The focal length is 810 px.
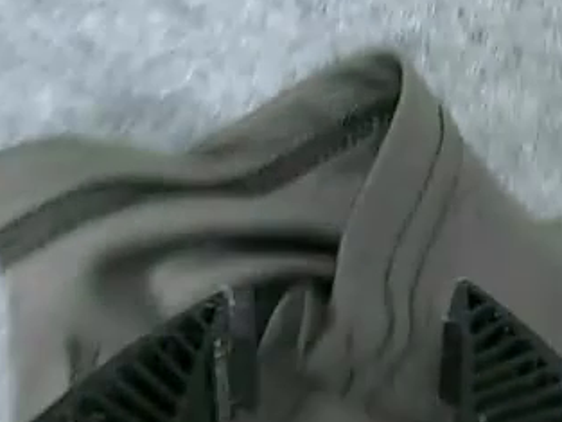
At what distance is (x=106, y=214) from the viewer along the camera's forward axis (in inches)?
5.69

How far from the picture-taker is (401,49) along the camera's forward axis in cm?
17.8

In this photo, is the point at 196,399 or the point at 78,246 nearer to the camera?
the point at 196,399

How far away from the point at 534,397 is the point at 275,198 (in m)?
0.063

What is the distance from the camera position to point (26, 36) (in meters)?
0.163

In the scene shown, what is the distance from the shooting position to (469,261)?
15.3 cm

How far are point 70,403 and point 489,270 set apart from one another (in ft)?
0.278

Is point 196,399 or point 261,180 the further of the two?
point 261,180

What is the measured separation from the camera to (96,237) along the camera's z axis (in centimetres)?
14.4

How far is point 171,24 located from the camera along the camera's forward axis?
0.552ft

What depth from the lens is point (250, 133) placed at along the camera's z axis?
0.490ft

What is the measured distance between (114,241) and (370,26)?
7.4 centimetres

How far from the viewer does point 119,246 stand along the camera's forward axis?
144 millimetres

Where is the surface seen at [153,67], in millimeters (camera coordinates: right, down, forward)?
(-26, -30, 169)

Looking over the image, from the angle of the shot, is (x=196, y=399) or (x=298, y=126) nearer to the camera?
(x=196, y=399)

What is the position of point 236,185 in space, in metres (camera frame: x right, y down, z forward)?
(-0.008, -0.005, 0.149)

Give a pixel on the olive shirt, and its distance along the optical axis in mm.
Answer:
(272, 155), 149 mm
